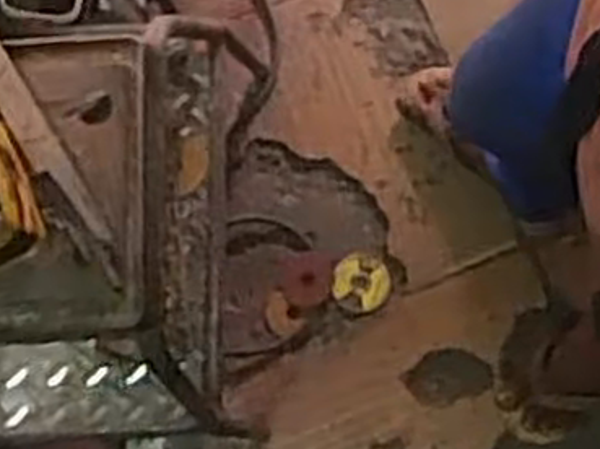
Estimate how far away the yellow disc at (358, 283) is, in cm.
141.6
